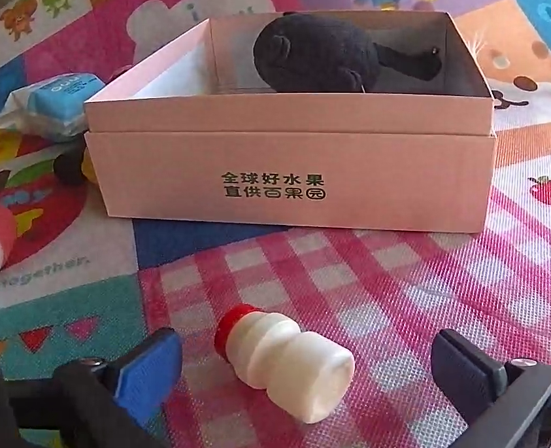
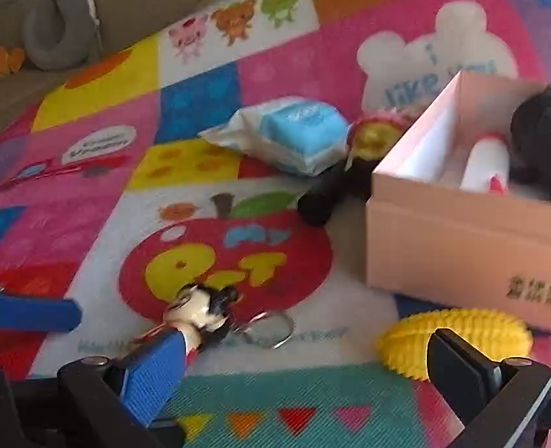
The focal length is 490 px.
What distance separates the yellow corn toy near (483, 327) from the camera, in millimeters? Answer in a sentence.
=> The depth of the yellow corn toy near (483, 327) is 188 millimetres.
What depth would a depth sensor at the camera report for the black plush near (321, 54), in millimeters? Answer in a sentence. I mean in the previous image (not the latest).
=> The photo places the black plush near (321, 54) at a depth of 303 millimetres.
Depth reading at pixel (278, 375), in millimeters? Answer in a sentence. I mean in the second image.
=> Judging by eye, pixel (278, 375) is 214 millimetres from the camera.
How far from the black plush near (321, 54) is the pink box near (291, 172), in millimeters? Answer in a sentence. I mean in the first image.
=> Between the pink box near (291, 172) and the black plush near (321, 54), the distance is 123 millimetres.
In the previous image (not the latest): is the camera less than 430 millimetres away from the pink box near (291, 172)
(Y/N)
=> Y
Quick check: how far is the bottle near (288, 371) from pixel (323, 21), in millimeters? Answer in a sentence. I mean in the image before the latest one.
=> The Euclidean distance from the bottle near (288, 371) to pixel (323, 21) measures 252 millimetres.
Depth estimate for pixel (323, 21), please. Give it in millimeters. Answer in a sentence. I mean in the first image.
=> Measured from the camera, pixel (323, 21) is 312 millimetres away.
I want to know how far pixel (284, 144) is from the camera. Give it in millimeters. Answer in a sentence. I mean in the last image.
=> The depth at pixel (284, 144) is 352 millimetres.
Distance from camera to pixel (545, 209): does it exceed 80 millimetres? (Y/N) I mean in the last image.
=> Y
